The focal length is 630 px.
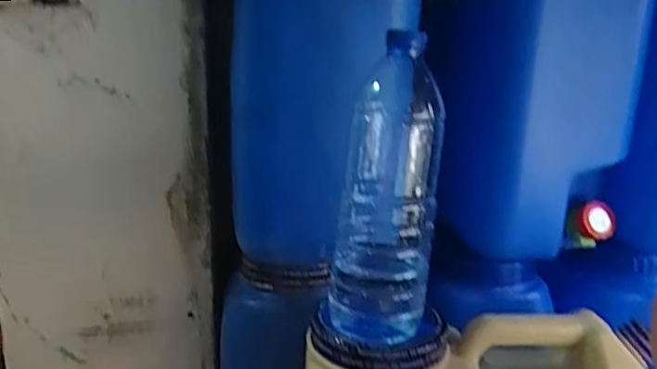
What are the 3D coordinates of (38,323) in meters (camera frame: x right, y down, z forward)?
(-0.356, 0.170, 0.774)

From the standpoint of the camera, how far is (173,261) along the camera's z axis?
0.786m

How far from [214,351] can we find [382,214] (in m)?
0.414

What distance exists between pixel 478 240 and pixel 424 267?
18.9 cm

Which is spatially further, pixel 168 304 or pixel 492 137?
pixel 168 304

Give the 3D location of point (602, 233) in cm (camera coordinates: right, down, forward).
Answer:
(29.9, 5.3, 68.7)

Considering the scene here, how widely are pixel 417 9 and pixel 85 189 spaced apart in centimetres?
45.5

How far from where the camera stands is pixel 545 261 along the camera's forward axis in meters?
0.706

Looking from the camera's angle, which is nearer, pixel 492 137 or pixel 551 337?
pixel 551 337

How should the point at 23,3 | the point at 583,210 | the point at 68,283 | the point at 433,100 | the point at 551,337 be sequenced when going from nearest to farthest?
the point at 433,100 → the point at 551,337 → the point at 23,3 → the point at 583,210 → the point at 68,283

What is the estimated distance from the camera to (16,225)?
77.7 centimetres

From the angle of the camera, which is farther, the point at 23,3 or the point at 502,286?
the point at 502,286

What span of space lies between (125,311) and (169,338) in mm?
68

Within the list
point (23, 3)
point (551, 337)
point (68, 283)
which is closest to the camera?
point (551, 337)

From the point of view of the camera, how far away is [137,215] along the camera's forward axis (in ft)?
2.638

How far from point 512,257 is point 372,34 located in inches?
11.46

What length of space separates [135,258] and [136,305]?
0.196ft

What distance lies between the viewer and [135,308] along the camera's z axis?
78.3 centimetres

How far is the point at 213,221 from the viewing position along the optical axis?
3.538 ft

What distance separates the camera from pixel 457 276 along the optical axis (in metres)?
0.703

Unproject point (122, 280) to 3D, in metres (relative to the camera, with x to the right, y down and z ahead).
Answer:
(-0.251, 0.117, 0.769)

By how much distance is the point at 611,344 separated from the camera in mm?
555

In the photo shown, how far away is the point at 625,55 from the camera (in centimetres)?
64.9
